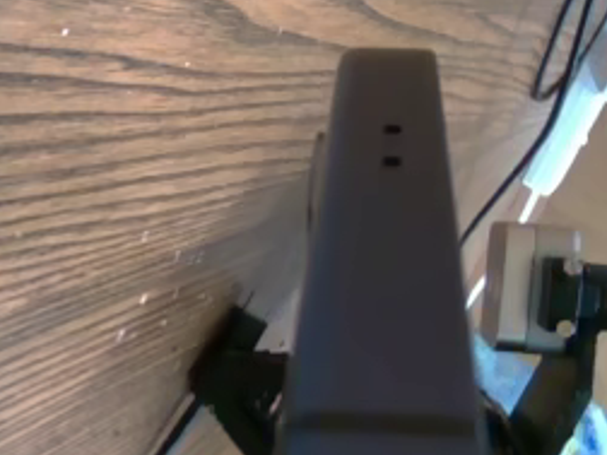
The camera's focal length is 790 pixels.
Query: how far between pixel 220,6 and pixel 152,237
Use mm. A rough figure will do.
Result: Best guess: 57 mm.
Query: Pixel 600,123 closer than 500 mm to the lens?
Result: Nope
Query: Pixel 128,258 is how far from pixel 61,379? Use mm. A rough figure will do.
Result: It's about 33 mm.
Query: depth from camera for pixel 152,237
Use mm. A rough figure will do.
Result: 189 mm from the camera.
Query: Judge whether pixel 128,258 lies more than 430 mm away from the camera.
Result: Nope
